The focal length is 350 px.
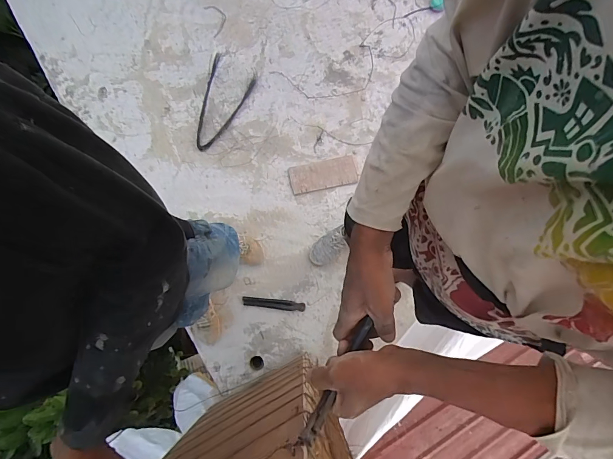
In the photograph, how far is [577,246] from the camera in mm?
240

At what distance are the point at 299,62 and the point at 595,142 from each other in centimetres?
160.1

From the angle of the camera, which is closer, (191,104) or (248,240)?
(248,240)

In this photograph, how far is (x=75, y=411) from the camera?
389mm

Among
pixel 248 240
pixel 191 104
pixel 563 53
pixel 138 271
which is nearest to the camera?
pixel 563 53

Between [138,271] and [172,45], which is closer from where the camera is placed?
[138,271]

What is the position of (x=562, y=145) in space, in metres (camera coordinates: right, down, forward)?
(0.173, -0.057, 0.234)

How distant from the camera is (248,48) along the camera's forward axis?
64.54 inches

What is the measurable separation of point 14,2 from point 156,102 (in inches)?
32.30

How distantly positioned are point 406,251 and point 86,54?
175.3 cm

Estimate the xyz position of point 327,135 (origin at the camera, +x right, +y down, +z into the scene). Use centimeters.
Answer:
(9.5, -42.5, 154.7)

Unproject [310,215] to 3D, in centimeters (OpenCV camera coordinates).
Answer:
(1.7, -6.1, 146.6)

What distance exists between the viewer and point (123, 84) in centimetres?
156.6

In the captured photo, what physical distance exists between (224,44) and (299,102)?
1.543ft

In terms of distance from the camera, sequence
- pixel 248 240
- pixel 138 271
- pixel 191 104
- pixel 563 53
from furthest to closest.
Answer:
1. pixel 191 104
2. pixel 248 240
3. pixel 138 271
4. pixel 563 53

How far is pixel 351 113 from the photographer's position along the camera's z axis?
157.5 centimetres

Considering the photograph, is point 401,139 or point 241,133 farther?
point 241,133

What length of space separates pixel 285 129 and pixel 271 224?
436mm

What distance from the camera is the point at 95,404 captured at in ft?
1.285

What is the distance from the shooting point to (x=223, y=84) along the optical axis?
1592 mm

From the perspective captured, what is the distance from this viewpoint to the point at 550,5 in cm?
22.3

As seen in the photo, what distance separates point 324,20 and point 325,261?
119.4cm

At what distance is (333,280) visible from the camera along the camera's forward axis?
4.582 ft
